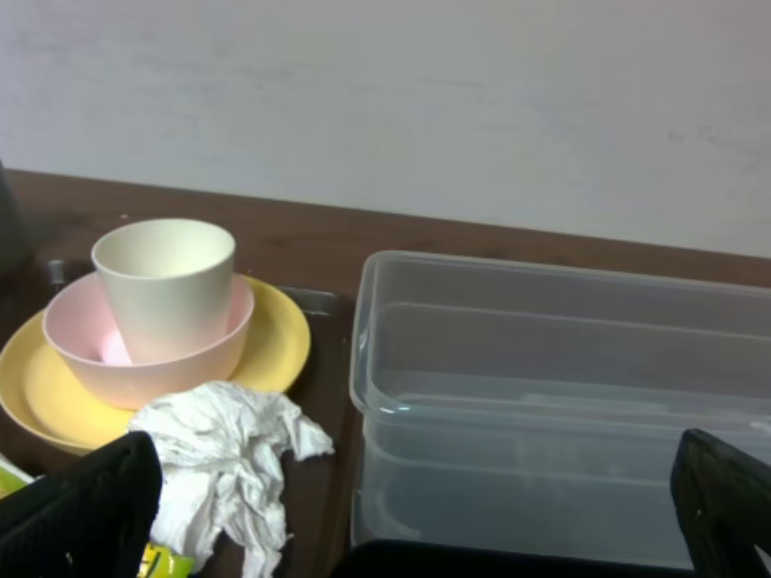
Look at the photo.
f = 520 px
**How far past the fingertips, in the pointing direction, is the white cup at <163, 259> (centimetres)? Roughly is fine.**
22 centimetres

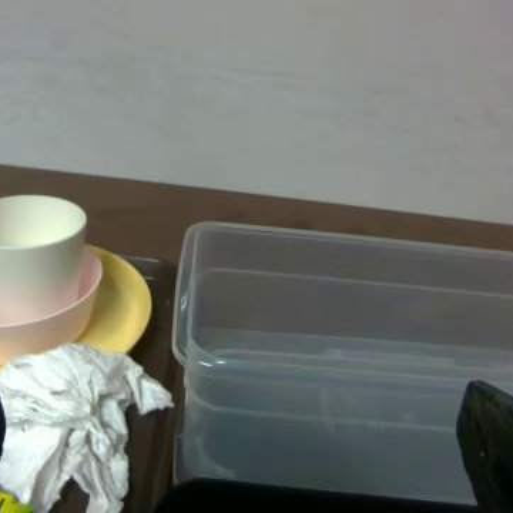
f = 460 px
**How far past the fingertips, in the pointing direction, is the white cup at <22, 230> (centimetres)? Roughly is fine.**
23 centimetres

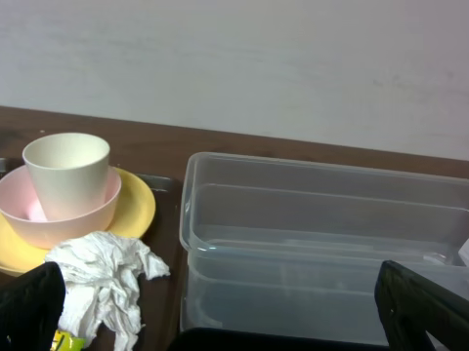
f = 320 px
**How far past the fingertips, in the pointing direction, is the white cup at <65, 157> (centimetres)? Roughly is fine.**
22 centimetres

